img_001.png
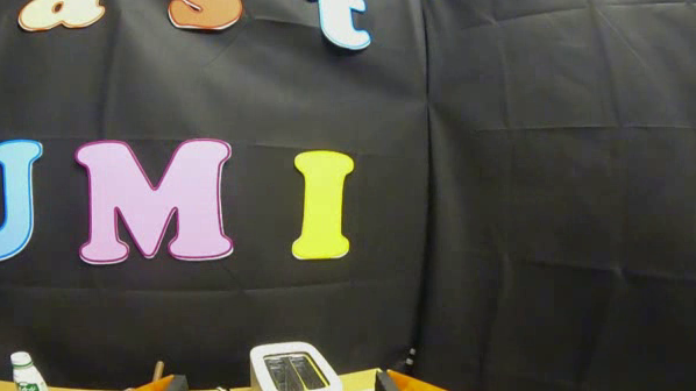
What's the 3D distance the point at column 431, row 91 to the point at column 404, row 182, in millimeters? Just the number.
350
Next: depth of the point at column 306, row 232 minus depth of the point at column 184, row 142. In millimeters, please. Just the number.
142
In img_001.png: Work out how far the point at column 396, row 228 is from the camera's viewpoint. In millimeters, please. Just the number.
1059
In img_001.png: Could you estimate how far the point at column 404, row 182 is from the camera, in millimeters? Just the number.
1071
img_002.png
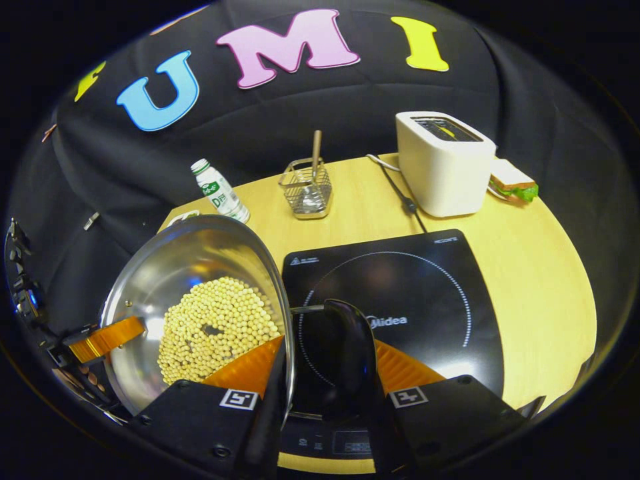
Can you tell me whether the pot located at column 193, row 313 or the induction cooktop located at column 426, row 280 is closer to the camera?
pot
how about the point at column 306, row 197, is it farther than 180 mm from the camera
Yes
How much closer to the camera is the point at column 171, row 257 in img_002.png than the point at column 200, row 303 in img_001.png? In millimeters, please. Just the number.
609
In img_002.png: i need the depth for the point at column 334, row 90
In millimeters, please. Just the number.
489
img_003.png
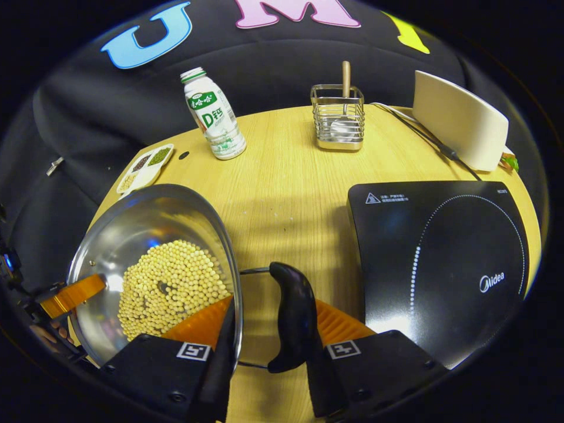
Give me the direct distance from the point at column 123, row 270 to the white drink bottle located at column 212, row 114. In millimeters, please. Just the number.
300
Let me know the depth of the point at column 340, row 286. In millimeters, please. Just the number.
158
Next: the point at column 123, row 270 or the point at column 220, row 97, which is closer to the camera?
point at column 123, row 270
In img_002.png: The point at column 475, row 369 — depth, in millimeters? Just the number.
141
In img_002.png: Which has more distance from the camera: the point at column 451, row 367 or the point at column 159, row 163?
point at column 159, row 163
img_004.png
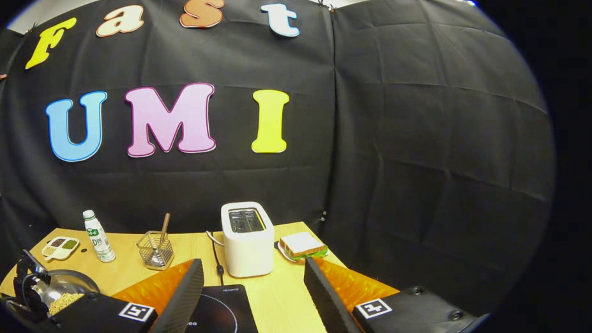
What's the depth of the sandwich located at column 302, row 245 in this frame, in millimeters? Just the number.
564
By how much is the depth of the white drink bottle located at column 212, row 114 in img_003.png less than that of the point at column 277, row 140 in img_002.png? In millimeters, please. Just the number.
393
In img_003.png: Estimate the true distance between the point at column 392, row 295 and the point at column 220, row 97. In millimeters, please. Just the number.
346
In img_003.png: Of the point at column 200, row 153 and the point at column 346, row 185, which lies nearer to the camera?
point at column 346, row 185
